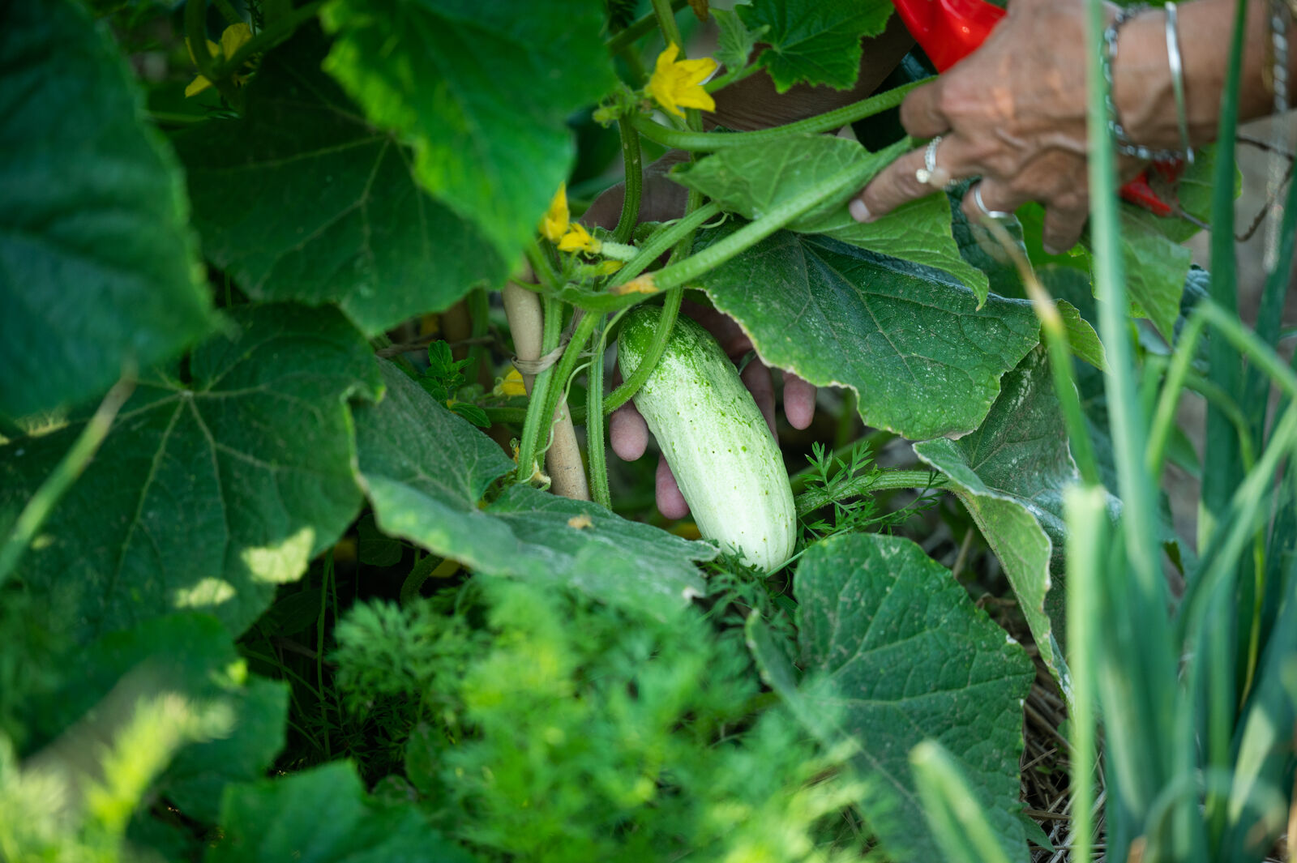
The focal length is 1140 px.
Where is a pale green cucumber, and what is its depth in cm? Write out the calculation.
Location: (713, 439)
Opposite edges: (641, 307), (778, 566)
Size in pixels = √((778 − 641)² + (566 − 307)²) = 293 px
True size ≈ 15.3 cm
Distance = focal length × true size / size in pixels = 1140 × 15.3 / 293 = 59.5 cm
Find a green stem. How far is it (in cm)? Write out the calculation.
Location: (773, 131)
Opposite edges: (641, 134), (924, 82)
Size in pixels = √((924 − 641)² + (134 − 82)²) = 288 px
True size ≈ 12.8 cm
Distance = focal length × true size / size in pixels = 1140 × 12.8 / 288 = 50.7 cm
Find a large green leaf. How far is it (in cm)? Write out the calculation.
Location: (519, 523)
Opposite edges: (358, 437), (698, 595)
Size in pixels = √((698 − 358)² + (595 − 437)²) = 375 px
True size ≈ 15.5 cm
Distance = focal length × true size / size in pixels = 1140 × 15.5 / 375 = 47.1 cm
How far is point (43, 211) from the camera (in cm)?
36.0
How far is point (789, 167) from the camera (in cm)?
48.8
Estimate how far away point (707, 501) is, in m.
0.59
